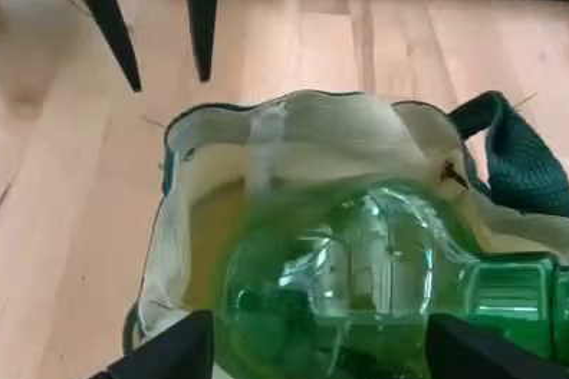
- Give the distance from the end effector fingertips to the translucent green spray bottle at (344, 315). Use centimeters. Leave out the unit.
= 1.6
